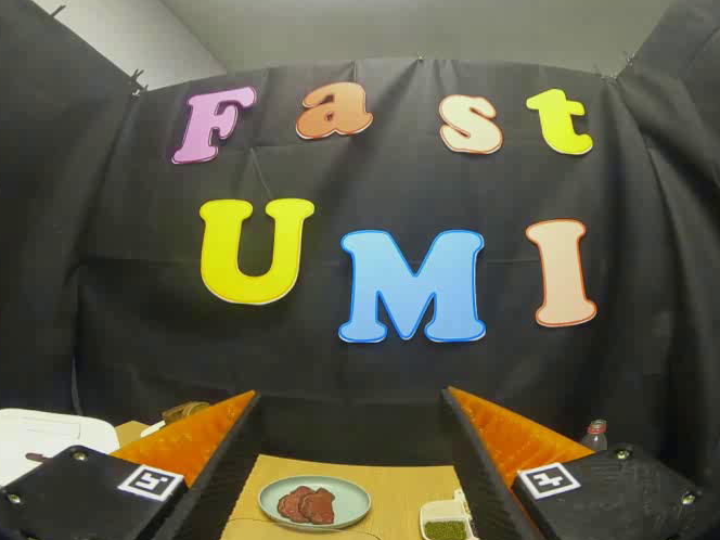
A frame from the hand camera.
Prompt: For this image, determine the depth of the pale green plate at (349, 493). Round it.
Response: Roughly 55 cm

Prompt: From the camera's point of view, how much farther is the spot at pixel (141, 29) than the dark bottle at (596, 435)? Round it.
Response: Roughly 93 cm

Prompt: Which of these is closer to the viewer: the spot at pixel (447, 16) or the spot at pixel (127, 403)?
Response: The spot at pixel (127, 403)

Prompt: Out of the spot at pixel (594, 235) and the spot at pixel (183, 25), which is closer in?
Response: The spot at pixel (594, 235)

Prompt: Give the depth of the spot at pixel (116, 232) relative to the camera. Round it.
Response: Roughly 85 cm

